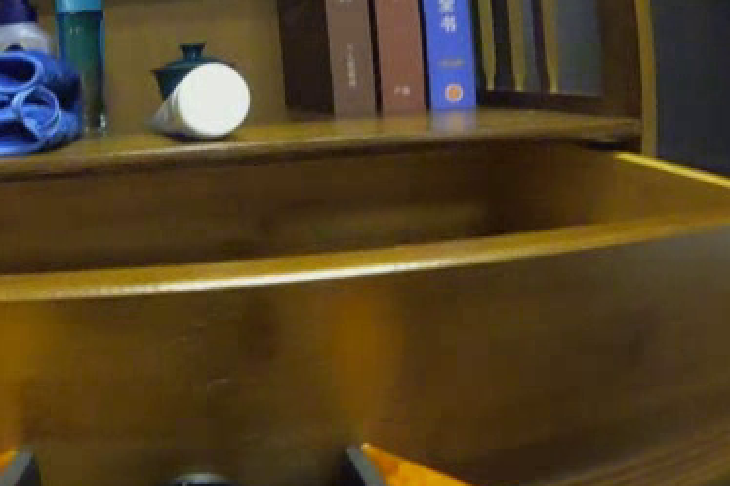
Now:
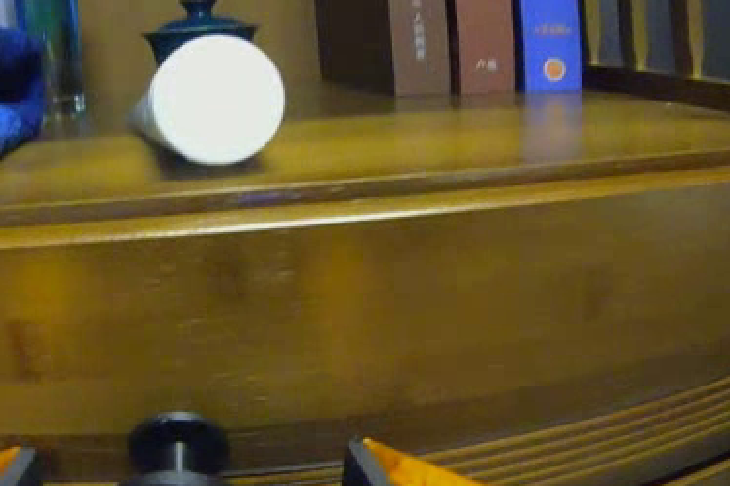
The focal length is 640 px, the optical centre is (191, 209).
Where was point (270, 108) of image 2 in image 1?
[241, 107]
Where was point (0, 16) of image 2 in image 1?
[45, 51]
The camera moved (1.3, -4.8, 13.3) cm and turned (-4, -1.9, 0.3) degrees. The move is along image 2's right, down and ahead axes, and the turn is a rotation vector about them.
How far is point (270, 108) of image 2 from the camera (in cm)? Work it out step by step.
Match in image 1: (241, 107)
Lens distortion: too large to triangulate
Depth ≈ 17.6 cm
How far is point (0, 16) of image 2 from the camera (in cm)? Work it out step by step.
Match in image 1: (45, 51)
Lens distortion: too large to triangulate
Depth ≈ 36.9 cm
